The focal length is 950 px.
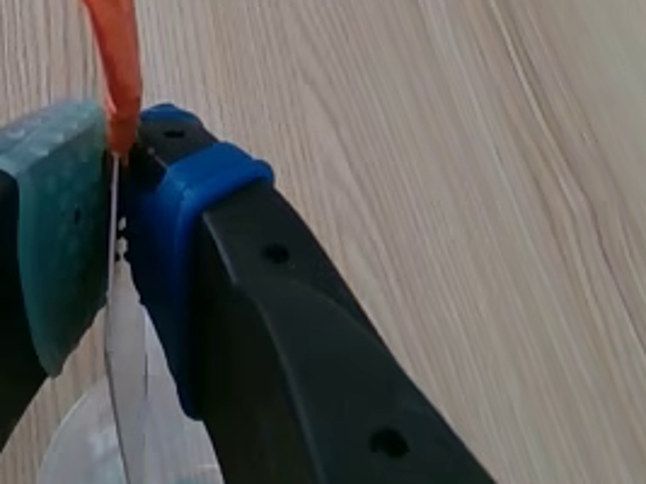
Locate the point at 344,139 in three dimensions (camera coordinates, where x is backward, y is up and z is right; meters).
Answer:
(-0.426, 0.046, 0.009)

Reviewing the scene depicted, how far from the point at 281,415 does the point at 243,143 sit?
0.352 metres

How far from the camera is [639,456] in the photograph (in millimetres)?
376

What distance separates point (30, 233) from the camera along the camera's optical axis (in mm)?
101

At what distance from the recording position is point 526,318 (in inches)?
15.59

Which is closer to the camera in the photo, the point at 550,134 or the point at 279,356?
the point at 279,356

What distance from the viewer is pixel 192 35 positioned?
1.457 feet

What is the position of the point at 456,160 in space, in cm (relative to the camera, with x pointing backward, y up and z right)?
(-42.5, 3.6, 5.8)

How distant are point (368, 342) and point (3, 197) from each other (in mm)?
42

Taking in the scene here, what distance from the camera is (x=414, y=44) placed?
450 millimetres

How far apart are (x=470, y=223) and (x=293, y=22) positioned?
12.9cm

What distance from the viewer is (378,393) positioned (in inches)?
2.91

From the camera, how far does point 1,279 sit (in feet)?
0.315

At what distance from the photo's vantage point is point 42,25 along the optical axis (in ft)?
1.450

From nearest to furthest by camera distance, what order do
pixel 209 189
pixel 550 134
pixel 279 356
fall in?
pixel 279 356 → pixel 209 189 → pixel 550 134

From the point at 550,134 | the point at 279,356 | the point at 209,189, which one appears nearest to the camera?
the point at 279,356

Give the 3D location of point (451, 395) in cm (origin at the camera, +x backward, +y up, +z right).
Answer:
(-38.0, -5.8, 4.8)

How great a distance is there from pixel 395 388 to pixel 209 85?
1.223 feet

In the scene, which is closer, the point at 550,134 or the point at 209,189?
the point at 209,189

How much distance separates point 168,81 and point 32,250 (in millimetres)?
341

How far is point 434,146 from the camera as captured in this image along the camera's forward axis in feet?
1.403

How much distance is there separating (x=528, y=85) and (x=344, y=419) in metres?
0.394
